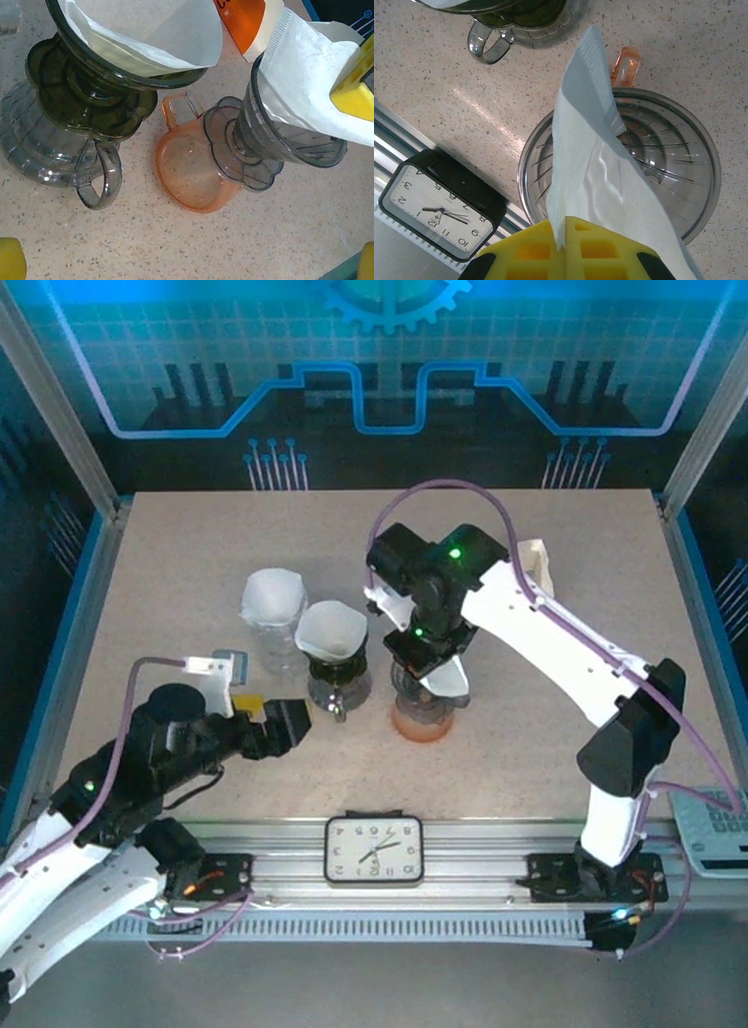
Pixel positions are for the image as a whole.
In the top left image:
> Estimate the sideways and vertical offset of the white coffee filter @ (303, 78) from the gripper's line of sight. Answer in cm. Just the number. Positive means left and down.
[-7.5, -0.4]
> From the tips of the fingers, how far is it to the dark dripper @ (82, 99)? Answer in cm. Just the number.
17.3
> fingertips to the orange cup @ (190, 170) under 20 cm? Write 1 for yes and 0 for no.
0
> How far in the gripper's pointing direction does the white coffee filter @ (303, 78) lie beyond the fingertips? Answer in cm. Just the number.
15.2
